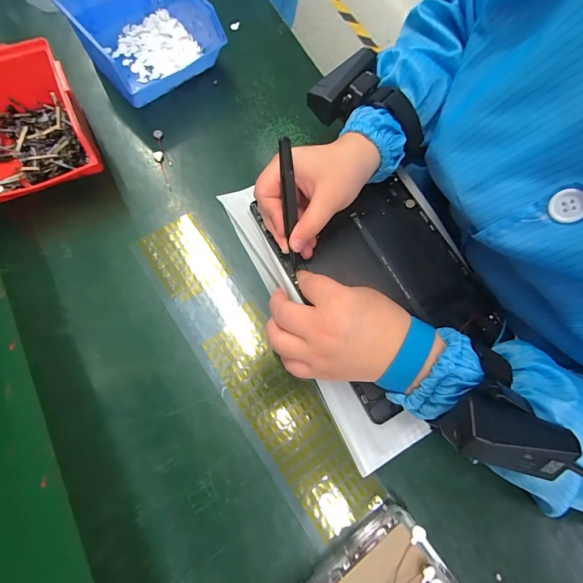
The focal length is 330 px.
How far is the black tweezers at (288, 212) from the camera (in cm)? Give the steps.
Edge pixels: (283, 136), (296, 271)
Real size across the view ≈ 11.7 cm
Size in the image = sqrt((296 - 283)^2 + (271 - 136)^2) = 136 px
Distance = focal length * real size / size in the image = 330 * 11.7 / 136 = 28.4 cm
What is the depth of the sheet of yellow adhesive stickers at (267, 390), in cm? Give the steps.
Edge pixels: (167, 224), (352, 524)
Real size across the view ≈ 30.9 cm
Size in the image = sqrt((352 - 167)^2 + (524 - 224)^2) = 352 px
Distance = focal length * real size / size in the image = 330 * 30.9 / 352 = 29.0 cm
